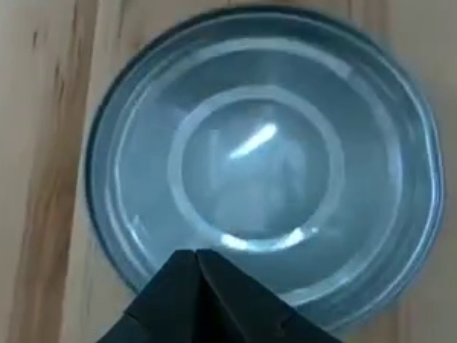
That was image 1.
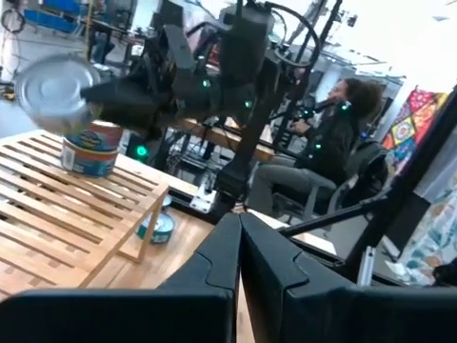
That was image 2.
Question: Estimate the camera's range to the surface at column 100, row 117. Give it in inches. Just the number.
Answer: 13.8

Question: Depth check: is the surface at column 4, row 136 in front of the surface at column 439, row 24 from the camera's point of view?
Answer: yes

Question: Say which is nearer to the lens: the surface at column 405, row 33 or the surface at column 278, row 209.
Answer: surface at column 278, row 209

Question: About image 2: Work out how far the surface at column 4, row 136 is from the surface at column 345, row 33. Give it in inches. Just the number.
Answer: 194.6

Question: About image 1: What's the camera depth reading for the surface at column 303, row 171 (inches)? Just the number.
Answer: 4.9

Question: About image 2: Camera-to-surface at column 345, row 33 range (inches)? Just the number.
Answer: 198.9

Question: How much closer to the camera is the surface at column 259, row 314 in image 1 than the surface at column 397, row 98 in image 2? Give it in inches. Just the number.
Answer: 197.1

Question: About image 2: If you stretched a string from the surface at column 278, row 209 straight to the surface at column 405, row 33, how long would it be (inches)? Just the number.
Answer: 167.5

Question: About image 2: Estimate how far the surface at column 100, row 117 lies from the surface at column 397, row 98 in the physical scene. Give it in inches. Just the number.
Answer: 222.0

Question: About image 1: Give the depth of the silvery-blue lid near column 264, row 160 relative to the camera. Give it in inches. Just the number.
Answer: 5.0

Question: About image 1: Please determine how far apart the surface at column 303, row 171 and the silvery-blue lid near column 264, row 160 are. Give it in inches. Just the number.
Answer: 0.4

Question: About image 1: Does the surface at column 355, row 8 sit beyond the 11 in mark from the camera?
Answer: no

